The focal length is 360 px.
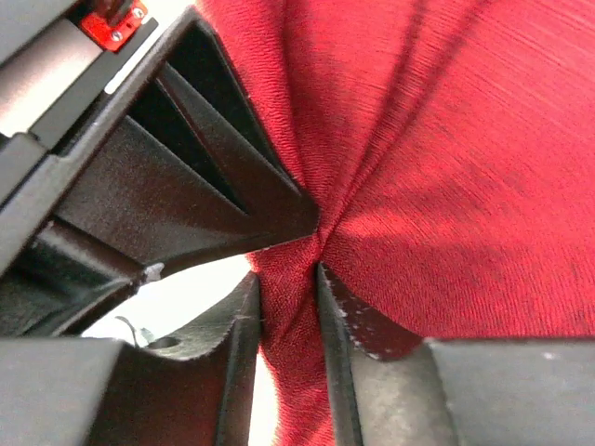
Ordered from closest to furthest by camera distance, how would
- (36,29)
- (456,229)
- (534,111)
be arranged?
(36,29)
(534,111)
(456,229)

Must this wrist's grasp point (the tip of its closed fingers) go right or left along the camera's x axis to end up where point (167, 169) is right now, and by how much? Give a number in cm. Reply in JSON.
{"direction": "left", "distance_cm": 3.0}

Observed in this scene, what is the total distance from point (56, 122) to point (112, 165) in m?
0.013

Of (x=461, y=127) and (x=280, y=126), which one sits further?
(x=280, y=126)

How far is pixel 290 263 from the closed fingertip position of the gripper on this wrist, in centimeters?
1.3

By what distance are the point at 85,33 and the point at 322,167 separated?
7.8cm

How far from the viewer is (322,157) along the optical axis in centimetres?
12.8

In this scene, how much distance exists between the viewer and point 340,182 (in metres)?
0.126

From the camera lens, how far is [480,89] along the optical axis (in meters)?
0.092

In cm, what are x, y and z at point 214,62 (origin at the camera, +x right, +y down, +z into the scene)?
(-2.2, -4.4, 9.8)

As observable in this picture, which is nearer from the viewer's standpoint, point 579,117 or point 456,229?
point 579,117

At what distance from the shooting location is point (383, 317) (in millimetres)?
96

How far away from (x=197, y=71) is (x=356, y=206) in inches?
2.60

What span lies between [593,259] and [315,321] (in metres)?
0.091

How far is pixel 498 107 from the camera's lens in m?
0.090

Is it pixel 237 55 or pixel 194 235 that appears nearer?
pixel 194 235

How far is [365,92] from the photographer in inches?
4.37

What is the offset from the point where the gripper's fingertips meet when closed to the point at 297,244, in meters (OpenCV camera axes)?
(0.003, -0.013, -0.013)

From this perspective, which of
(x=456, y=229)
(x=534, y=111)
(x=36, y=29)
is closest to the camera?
(x=36, y=29)

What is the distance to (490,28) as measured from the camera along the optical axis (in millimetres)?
87

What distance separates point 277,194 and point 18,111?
0.072 m

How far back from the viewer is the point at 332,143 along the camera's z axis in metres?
0.125

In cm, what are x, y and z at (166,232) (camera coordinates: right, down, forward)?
(-3.0, 0.2, 8.4)

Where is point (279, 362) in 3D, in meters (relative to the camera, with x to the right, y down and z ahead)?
(-0.006, 0.055, 0.143)

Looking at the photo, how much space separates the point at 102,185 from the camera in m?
0.074

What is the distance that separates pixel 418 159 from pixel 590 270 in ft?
0.165

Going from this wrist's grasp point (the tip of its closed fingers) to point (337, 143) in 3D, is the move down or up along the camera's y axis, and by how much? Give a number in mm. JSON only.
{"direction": "up", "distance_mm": 48}
